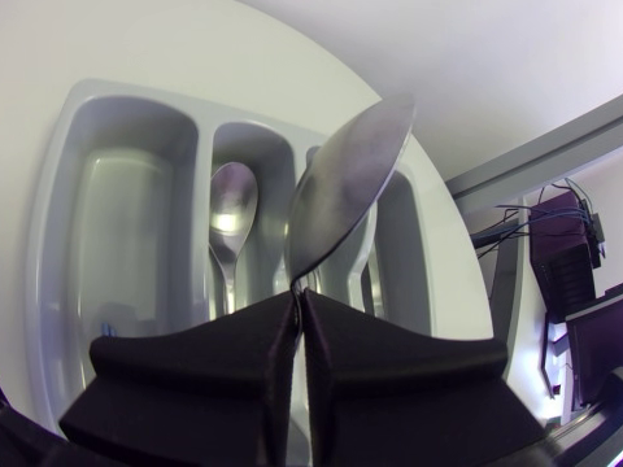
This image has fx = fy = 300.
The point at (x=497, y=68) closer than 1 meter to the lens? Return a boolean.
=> True
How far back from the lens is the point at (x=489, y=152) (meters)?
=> 0.736 meters
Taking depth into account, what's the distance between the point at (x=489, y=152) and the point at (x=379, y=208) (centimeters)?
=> 67.9 centimeters
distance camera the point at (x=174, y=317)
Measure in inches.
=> 5.9 inches
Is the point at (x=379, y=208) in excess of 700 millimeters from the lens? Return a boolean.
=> False
